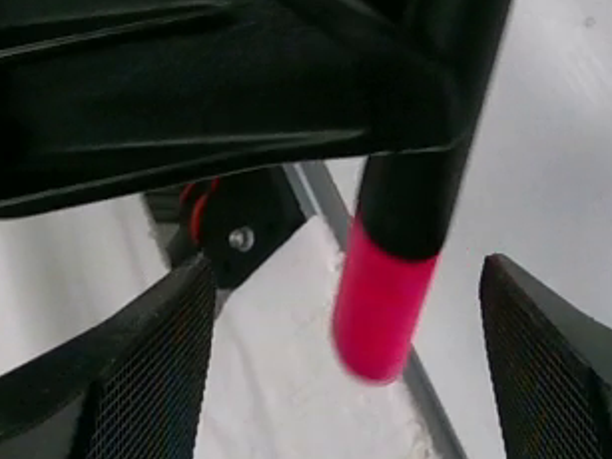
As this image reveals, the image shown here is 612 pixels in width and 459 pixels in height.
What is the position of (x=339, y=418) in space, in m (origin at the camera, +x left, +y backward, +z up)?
(-0.016, -0.374, -0.087)

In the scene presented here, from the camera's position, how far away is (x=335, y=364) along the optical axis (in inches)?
14.85

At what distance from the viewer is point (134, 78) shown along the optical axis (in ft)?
0.374

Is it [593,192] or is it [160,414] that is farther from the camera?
[593,192]

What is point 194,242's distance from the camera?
445 mm

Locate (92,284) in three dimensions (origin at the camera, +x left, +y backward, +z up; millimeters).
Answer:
(141, -534, -35)

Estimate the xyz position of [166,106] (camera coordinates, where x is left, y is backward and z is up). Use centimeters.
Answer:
(2.0, -11.6, 1.8)

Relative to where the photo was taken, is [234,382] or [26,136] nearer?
[26,136]

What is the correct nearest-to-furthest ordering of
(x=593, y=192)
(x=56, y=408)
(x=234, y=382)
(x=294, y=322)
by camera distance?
(x=56, y=408) → (x=593, y=192) → (x=294, y=322) → (x=234, y=382)

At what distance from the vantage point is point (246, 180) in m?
0.414

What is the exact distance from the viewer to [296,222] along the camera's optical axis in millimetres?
394

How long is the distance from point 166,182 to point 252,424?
315mm

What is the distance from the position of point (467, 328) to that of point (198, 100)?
0.793 ft

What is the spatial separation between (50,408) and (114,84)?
0.165 feet

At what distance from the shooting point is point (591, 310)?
0.964 feet

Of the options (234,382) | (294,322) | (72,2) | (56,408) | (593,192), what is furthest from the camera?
(234,382)

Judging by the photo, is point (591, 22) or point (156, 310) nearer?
point (156, 310)

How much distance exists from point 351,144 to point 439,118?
0.013 meters

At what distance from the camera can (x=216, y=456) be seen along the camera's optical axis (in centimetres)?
43.5

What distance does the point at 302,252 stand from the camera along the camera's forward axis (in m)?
0.393

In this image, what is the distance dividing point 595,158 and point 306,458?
199 millimetres

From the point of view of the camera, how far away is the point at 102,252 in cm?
52.6

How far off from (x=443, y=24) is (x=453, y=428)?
261 mm
